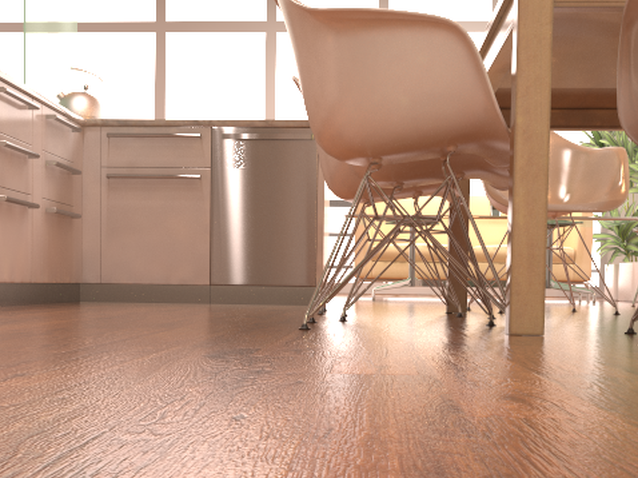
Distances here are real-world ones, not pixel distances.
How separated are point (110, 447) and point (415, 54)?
2077mm

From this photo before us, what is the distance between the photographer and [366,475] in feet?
2.10

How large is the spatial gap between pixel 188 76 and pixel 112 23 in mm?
860

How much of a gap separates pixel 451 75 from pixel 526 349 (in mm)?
886

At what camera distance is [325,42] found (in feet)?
9.08

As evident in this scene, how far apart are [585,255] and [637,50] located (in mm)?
6436

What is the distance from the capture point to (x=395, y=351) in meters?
1.86

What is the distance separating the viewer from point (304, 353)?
179 centimetres

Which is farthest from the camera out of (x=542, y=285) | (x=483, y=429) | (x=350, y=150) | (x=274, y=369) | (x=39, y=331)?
(x=350, y=150)

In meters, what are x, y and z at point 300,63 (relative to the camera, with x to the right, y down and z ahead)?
(-0.04, -0.42, 2.89)

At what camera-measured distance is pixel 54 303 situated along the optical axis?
17.1 ft

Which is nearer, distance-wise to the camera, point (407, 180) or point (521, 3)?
point (521, 3)

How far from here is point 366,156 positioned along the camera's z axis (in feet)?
9.39

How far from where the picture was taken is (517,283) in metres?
2.58

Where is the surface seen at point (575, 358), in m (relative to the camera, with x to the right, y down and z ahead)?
(0.38, 0.18, 1.77)

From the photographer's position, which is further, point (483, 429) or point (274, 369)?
point (274, 369)

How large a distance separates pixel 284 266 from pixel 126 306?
1084 millimetres

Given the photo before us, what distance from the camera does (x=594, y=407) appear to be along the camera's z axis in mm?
1039

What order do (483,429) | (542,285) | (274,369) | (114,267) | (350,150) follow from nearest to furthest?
(483,429)
(274,369)
(542,285)
(350,150)
(114,267)

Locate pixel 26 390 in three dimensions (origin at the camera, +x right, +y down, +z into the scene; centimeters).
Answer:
(-28, 14, 110)

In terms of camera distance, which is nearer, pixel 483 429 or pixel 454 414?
pixel 483 429

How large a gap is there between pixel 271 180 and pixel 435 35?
3.13 m

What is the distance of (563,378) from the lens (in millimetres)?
1371
